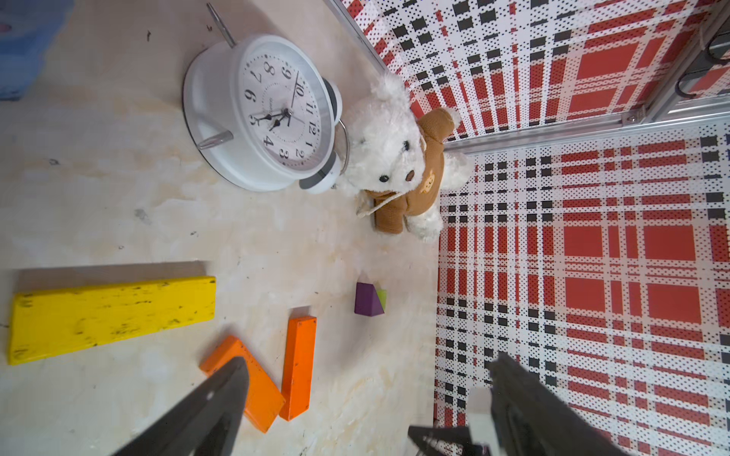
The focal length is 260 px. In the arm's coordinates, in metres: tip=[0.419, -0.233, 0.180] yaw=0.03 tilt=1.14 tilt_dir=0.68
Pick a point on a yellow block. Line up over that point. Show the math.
Yellow block: pixel (67, 320)
Spot straight below the gripper: (174, 321)
Offset right in the image ≈ -0.048 m
Offset up in the image ≈ 0.009 m
Image right, in the arm's axes = (cos(yaw), sin(yaw)) = (cos(0.03), sin(0.03)) = (1.000, 0.030)
Image up, in the arm's axes = (-sin(yaw), cos(yaw)) = (-0.030, 1.000)
Move = offset right * image right + offset up * image up = -0.048 * (1.000, 0.030) + 0.009 * (-0.030, 1.000) = (-0.048, 0.008) m
Goal = tip + move = (0.419, -0.233) + (-0.048, 0.008) = (0.371, -0.225) m
Length of the move = sqrt((-0.048)^2 + 0.008^2) = 0.049 m
Lined up before the move (within 0.02 m)? 0.049 >= 0.02, so no
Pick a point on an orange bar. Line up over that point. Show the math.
Orange bar: pixel (302, 326)
Spot straight below the gripper: (174, 321)
Offset right in the image ≈ 0.118 m
Offset up in the image ≈ -0.029 m
Image right, in the arm's axes = (cos(yaw), sin(yaw)) = (cos(0.03), sin(0.03)) = (1.000, 0.030)
Image up, in the arm's axes = (-sin(yaw), cos(yaw)) = (-0.030, 1.000)
Move = offset right * image right + offset up * image up = 0.118 * (1.000, 0.030) + (-0.029) * (-0.030, 1.000) = (0.119, -0.025) m
Goal = tip + move = (0.419, -0.233) + (0.119, -0.025) = (0.538, -0.258) m
Length of the move = sqrt(0.119^2 + (-0.025)^2) = 0.122 m
Lined up before the move (within 0.02 m)? 0.122 >= 0.02, so no
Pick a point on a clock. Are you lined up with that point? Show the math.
Clock: pixel (262, 108)
Spot straight below the gripper: (174, 321)
Offset right in the image ≈ 0.031 m
Offset up in the image ≈ 0.143 m
Image right, in the arm's axes = (cos(yaw), sin(yaw)) = (cos(0.03), sin(0.03)) = (1.000, 0.030)
Image up, in the arm's axes = (-sin(yaw), cos(yaw)) = (-0.030, 1.000)
Move = offset right * image right + offset up * image up = 0.031 * (1.000, 0.030) + 0.143 * (-0.030, 1.000) = (0.027, 0.144) m
Goal = tip + move = (0.419, -0.233) + (0.027, 0.144) = (0.446, -0.089) m
Length of the move = sqrt(0.027^2 + 0.144^2) = 0.147 m
Lined up (within 0.02 m)? 0.147 >= 0.02, so no
